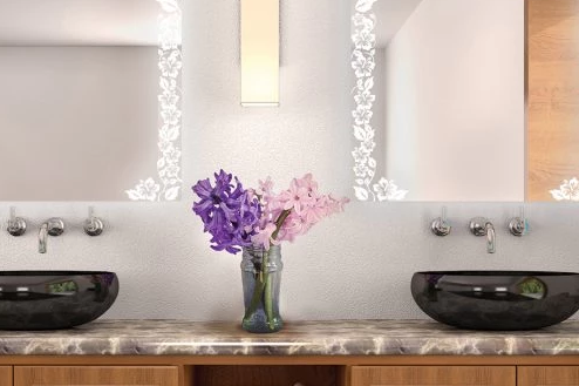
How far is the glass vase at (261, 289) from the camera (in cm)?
227.3
